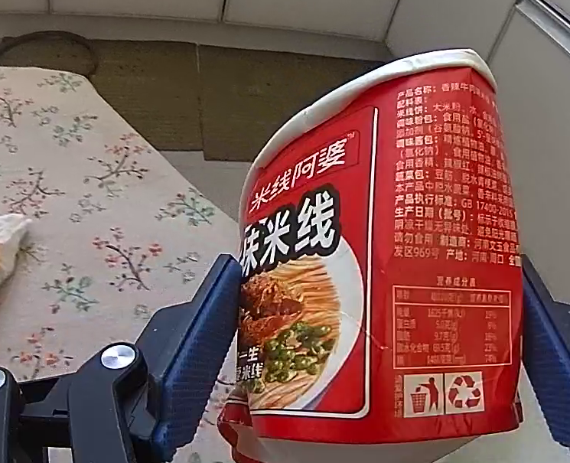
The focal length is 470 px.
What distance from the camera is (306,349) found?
9.5 centimetres

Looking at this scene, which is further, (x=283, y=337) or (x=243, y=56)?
(x=243, y=56)

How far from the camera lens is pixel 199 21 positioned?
0.979 meters

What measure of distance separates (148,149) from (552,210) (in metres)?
0.545

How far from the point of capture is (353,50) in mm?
1119

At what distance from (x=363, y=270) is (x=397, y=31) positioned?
107.4 cm

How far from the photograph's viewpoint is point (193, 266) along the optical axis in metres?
0.357

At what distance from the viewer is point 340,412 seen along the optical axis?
0.086 meters

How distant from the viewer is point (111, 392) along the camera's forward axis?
0.075 m

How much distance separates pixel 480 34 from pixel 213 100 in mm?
538

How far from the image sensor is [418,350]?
0.085 meters

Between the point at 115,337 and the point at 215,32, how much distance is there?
0.892 meters

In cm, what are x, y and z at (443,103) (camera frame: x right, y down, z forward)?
(3.5, -2.8, 9.9)

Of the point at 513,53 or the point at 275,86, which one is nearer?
the point at 513,53

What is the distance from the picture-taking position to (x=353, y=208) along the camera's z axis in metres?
0.100

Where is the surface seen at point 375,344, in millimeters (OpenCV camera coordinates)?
(16, 22, 87)

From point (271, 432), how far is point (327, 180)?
0.190 feet

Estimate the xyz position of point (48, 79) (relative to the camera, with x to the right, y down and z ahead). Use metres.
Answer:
(-0.267, -0.150, 0.456)

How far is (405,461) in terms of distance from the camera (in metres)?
0.104

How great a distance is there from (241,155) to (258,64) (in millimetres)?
316

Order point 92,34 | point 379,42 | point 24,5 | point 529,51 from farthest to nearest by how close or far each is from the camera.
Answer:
point 379,42 → point 92,34 → point 24,5 → point 529,51

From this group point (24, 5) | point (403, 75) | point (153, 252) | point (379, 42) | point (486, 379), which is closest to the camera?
point (486, 379)

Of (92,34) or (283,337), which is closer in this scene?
(283,337)
